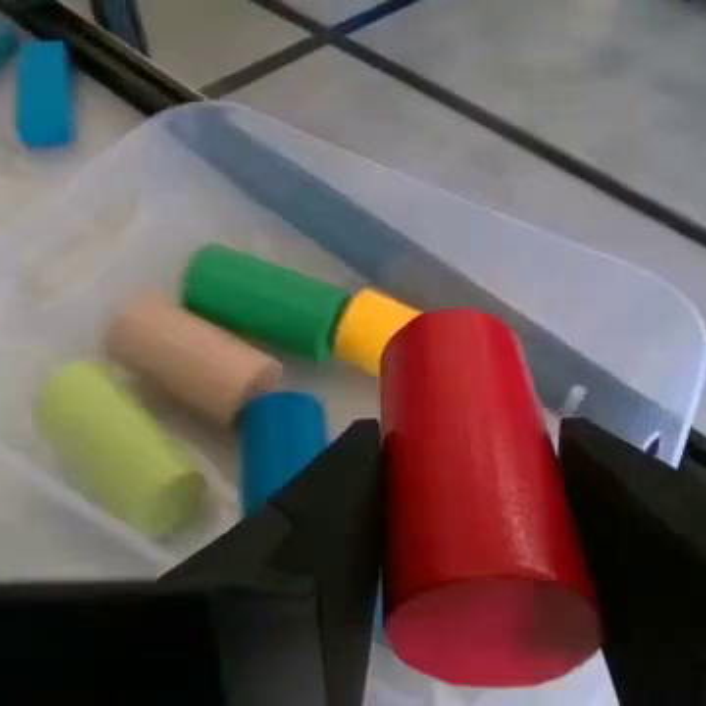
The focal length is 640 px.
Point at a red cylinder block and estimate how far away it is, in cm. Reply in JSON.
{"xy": [471, 489], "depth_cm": 8.5}
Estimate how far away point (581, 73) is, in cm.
207.3
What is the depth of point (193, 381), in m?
0.221
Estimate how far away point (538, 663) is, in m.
0.087
